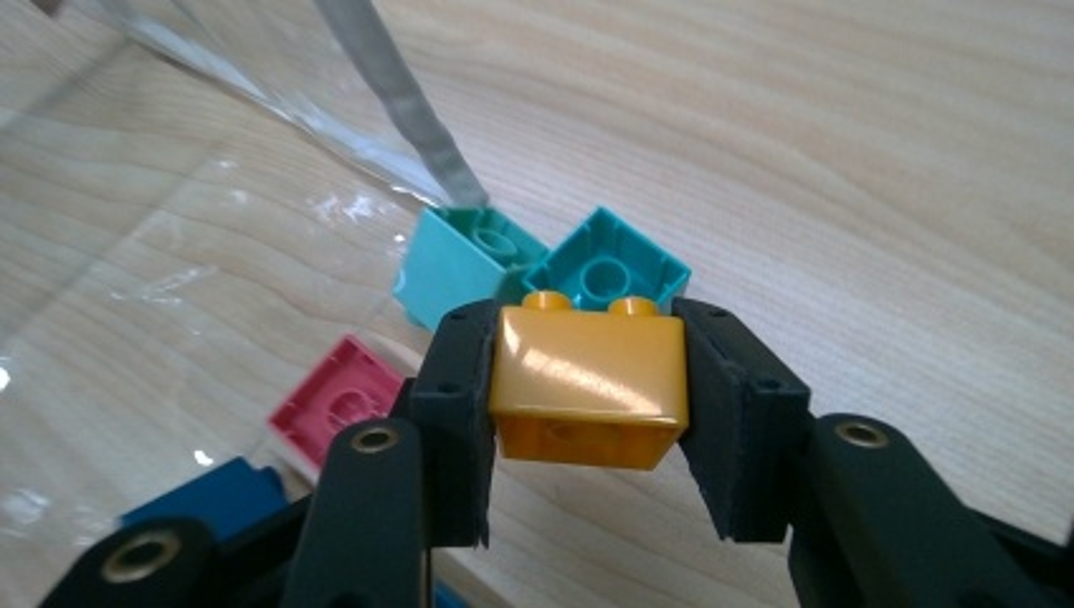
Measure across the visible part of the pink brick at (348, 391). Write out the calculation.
Physical size: about 3.2 cm
Opposite edges: (293, 447), (381, 359)
Size in the image = sqrt((381 - 293)^2 + (447 - 359)^2) = 124 px
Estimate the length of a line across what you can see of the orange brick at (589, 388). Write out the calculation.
Physical size: about 2.6 cm
Opposite edges: (585, 464), (594, 312)
Size in the image = sqrt((594 - 585)^2 + (464 - 312)^2) = 152 px
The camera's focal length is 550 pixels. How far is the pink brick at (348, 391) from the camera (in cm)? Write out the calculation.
Distance = focal length * physical size / size in the image = 550 * 3.2 / 124 = 14.2 cm
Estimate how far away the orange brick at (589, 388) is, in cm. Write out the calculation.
Distance = focal length * physical size / size in the image = 550 * 2.6 / 152 = 9.4 cm
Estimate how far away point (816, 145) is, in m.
0.18
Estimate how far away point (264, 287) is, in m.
0.18
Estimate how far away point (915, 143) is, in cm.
17.6
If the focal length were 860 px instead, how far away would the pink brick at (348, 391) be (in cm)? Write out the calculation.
Distance = focal length * physical size / size in the image = 860 * 3.2 / 124 = 22.2 cm
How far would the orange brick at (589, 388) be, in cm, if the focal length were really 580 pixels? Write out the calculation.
Distance = focal length * physical size / size in the image = 580 * 2.6 / 152 = 9.9 cm
